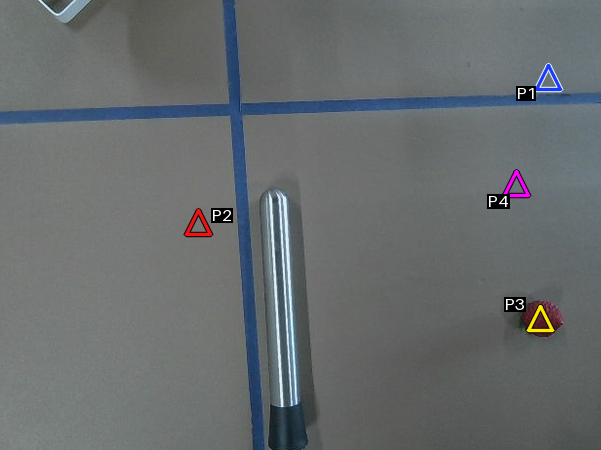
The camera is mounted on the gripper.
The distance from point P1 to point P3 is 8.5 in.
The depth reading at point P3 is 15.2 in.
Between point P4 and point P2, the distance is 11.1 in.
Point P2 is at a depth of 14.6 in.
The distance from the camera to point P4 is 16.0 in.
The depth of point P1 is 16.2 in.
